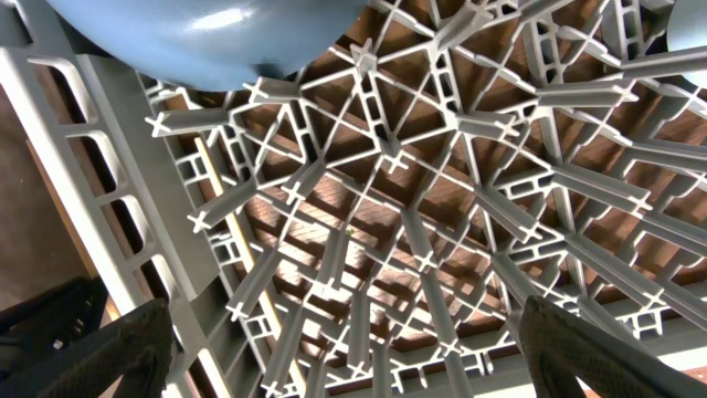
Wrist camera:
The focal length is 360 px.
distance from fingertips to the rack @ (387, 145)?
157 mm
how much distance between gripper fingers and the bowl @ (222, 34)
132 mm
